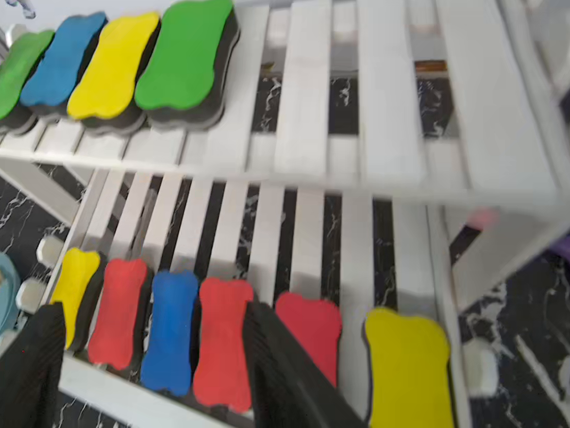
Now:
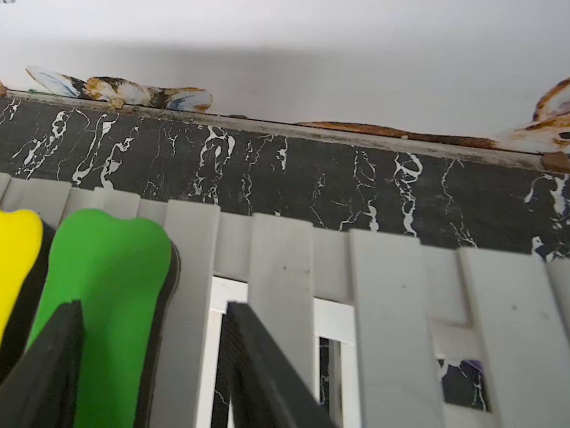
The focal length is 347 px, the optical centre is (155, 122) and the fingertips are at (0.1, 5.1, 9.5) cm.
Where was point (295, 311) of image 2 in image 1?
[318, 38]
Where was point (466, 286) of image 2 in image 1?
[435, 5]
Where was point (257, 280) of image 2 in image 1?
[294, 32]
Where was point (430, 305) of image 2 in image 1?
[409, 18]
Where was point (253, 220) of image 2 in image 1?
[292, 8]
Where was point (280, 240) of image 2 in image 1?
[309, 11]
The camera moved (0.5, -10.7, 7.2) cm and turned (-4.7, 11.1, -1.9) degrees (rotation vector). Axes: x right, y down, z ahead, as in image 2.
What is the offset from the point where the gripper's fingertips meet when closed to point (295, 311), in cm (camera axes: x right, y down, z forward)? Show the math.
In image 1: (318, 38)
Lens distortion: small
Corrected for the turn = (318, 38) rotated by (4.7, -11.1, 1.9) degrees = (247, 18)
Disparity in y = 18 - 311 = -293 px
Pixels from centre = 18 - 122 = -104 px
Depth = (focal length · move down - pixels from centre · move ahead) / disparity = (347 · (-10.7) - (-104) · 7.2) / (-293) = (-3712.9 - (-748.8)) / (-293) = -2964.1 / (-293) = 10.1 cm
Right of the camera ≈ 4.1 cm
Down from the camera ≈ 5.1 cm
Offset = (right, down, depth) - fingertips = (4.1, 5.1, 10.1) - (0.1, 5.1, 9.5) = (4.0, 0.0, 0.6) cm
Between the fingers? maybe
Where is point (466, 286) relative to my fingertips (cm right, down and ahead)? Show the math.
In image 1: (435, 5)
Lens distortion: small
Corrected for the turn = (435, 5) rotated by (4.7, -11.1, 1.9) degrees = (347, -3)
Disparity in y = -3 - 286 = -289 px
Pixels from centre = -3 - 122 = -125 px
Depth = (focal length · move down - pixels from centre · move ahead) / disparity = (347 · (-10.7) - (-125) · 7.2) / (-289) = (-3712.9 - (-900)) / (-289) = -2812.9 / (-289) = 9.7 cm
Right of the camera ≈ 8.8 cm
Down from the camera ≈ 4.3 cm
Offset = (right, down, depth) - fingertips = (8.8, 4.3, 9.7) - (0.1, 5.1, 9.5) = (8.7, -0.8, 0.2) cm
Between the fingers? no
